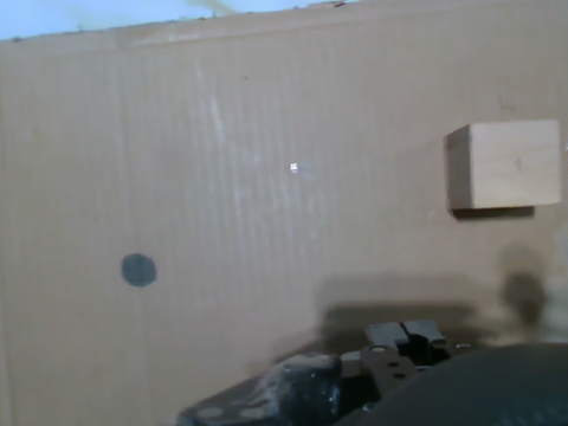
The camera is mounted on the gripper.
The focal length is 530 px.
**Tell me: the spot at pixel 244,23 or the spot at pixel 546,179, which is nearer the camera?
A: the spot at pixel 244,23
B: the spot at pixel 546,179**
B: the spot at pixel 546,179

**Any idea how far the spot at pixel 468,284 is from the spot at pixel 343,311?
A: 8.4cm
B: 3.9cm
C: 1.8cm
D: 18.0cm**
A: 8.4cm

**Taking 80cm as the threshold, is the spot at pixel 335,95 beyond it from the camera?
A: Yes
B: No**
B: No

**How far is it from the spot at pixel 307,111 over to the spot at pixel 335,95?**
2.2cm

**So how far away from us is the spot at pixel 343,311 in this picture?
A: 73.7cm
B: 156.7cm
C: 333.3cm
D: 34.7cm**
D: 34.7cm

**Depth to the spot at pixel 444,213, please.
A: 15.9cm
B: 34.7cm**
B: 34.7cm

